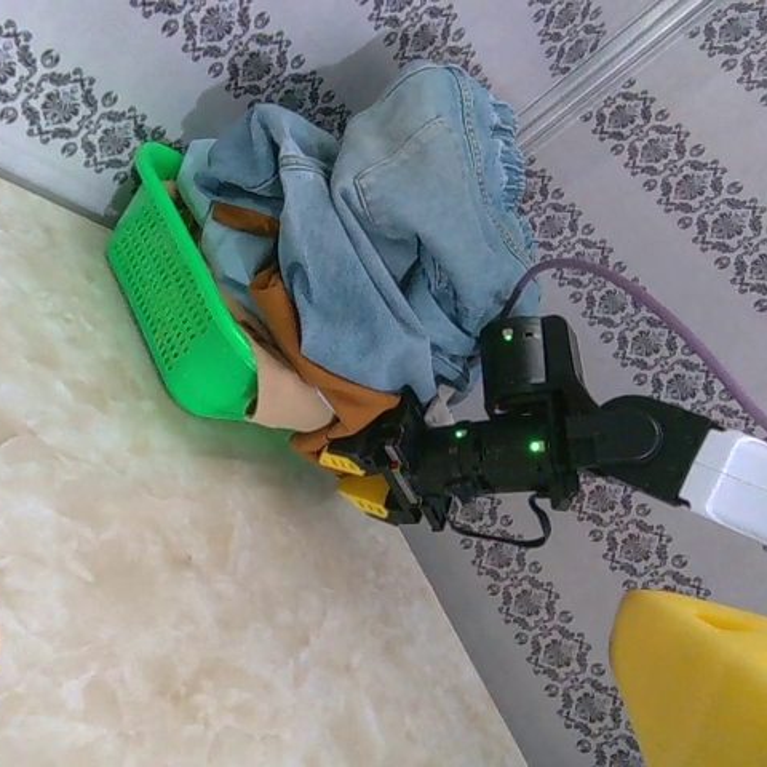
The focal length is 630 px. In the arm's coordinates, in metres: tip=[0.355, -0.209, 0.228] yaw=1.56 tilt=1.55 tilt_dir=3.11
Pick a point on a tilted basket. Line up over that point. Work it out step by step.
Tilted basket: at (182, 306)
Where the gripper would land: left of the picture
Offset right in the picture ≈ 0.011 m
Offset up in the picture ≈ 0.395 m
Picture right, in the arm's axes = (cos(yaw), sin(yaw)) = (cos(1.56), sin(1.56)) = (0.011, 1.000)
Picture up, in the arm's axes = (-sin(yaw), cos(yaw)) = (-1.000, 0.011)
Move = offset right × picture right + offset up × picture up = 0.011 × (0.011, 1.000) + 0.395 × (-1.000, 0.011) = (-0.395, 0.015) m
Goal = tip + move = (0.355, -0.209) + (-0.395, 0.015) = (-0.040, -0.194) m
Length of the move = √((-0.395)² + 0.015²) = 0.395 m
Lined up before the move (within 0.02 m)? 0.395 ≥ 0.02, so no
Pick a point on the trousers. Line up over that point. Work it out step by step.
Trousers: at (421, 210)
Where the gripper would land: left of the picture
Offset right in the picture ≈ 0.069 m
Offset up in the picture ≈ 0.385 m
Picture right, in the arm's axes = (cos(yaw), sin(yaw)) = (cos(1.56), sin(1.56)) = (0.011, 1.000)
Picture up, in the arm's axes = (-sin(yaw), cos(yaw)) = (-1.000, 0.011)
Move = offset right × picture right + offset up × picture up = 0.069 × (0.011, 1.000) + 0.385 × (-1.000, 0.011) = (-0.384, 0.073) m
Goal = tip + move = (0.355, -0.209) + (-0.384, 0.073) = (-0.029, -0.136) m
Length of the move = √((-0.384)² + 0.073²) = 0.391 m
Lined up before the move (within 0.02 m)? 0.391 ≥ 0.02, so no
